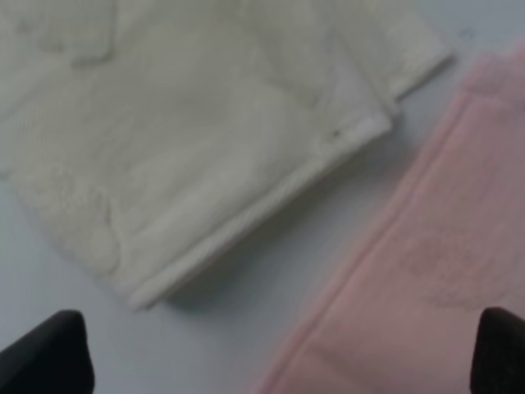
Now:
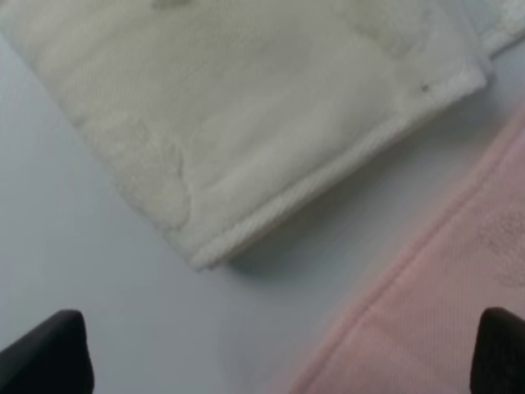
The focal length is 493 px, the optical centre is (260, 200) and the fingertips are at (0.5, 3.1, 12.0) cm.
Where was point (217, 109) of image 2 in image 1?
[143, 160]
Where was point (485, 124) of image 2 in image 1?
[396, 160]
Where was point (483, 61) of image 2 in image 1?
[389, 104]
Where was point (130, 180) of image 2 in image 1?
[59, 229]
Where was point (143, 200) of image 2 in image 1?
[73, 248]
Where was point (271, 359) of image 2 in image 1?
out of view
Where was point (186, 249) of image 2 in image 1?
[121, 292]
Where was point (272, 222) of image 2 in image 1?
[204, 262]
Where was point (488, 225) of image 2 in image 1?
[408, 252]
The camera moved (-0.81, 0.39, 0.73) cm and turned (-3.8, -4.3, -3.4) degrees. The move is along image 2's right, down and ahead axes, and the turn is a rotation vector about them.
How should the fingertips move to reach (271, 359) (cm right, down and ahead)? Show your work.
Match in image 1: out of view, so can't triangulate
Depth: about 17.3 cm
Right of the camera = (x - centre x) * depth / focal length = (271 - 260) * 17.3 / 493 = 0.4 cm
Down from the camera = (y - centre y) * depth / focal length = (359 - 200) * 17.3 / 493 = 5.6 cm
From the fingertips = (right, down, depth) - fingertips = (0.4, 5.6, 17.3) - (0.5, 3.1, 12.0) = (-0.1, 2.5, 5.3) cm
Is that point where the fingertips would close? no
